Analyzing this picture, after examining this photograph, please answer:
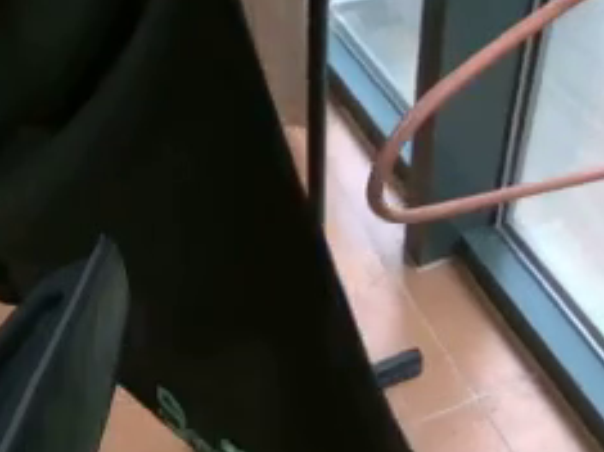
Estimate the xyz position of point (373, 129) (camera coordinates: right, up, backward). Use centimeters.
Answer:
(16.7, 21.0, -187.5)

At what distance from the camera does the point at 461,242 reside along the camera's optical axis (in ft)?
5.413

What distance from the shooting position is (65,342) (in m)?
0.127

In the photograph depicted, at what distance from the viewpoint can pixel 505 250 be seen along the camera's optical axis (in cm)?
159.6

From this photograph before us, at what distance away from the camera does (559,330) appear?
1436 millimetres

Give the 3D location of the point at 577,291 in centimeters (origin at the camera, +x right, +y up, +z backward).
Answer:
(49.9, -11.8, -145.9)

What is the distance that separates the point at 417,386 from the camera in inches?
57.37

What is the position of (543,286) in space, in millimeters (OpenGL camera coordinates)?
(454, -113, -1518)

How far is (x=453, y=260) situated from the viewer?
1.685 m

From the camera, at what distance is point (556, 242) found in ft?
4.883

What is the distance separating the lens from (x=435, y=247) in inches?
65.71

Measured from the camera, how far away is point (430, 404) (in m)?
1.426
